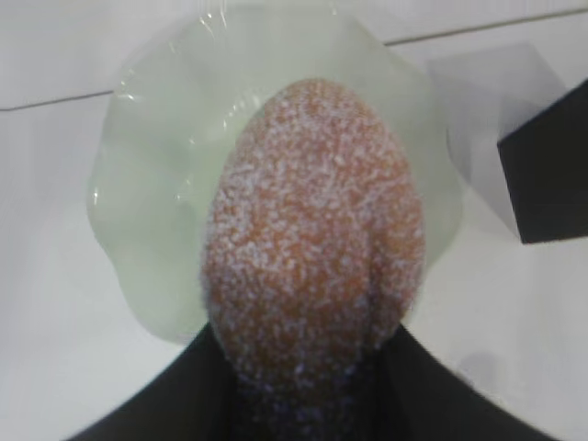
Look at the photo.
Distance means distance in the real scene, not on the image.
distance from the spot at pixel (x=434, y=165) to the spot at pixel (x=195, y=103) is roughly 156 mm
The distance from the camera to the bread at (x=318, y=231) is 79 mm.
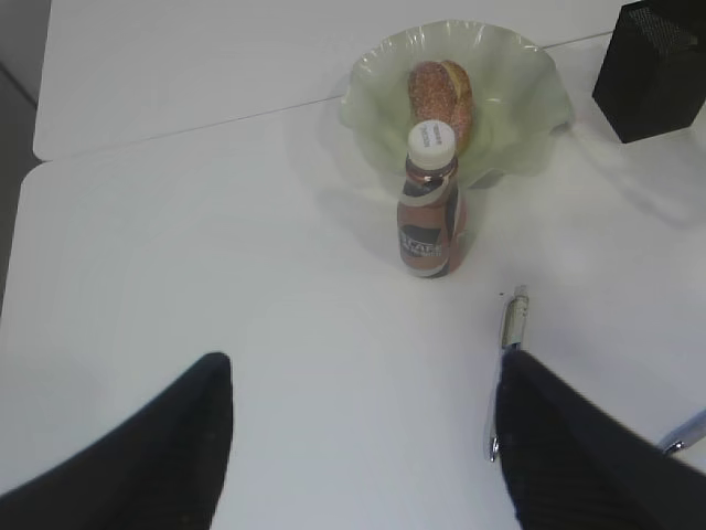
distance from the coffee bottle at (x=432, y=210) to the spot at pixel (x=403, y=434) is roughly 176 mm
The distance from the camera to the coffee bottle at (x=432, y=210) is 403 mm.
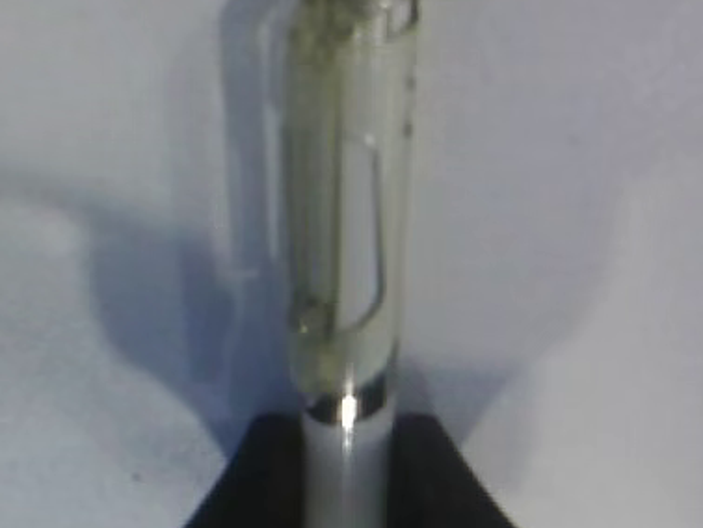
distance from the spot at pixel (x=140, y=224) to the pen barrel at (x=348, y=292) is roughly 25 mm
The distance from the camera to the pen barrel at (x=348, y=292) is 104 mm.
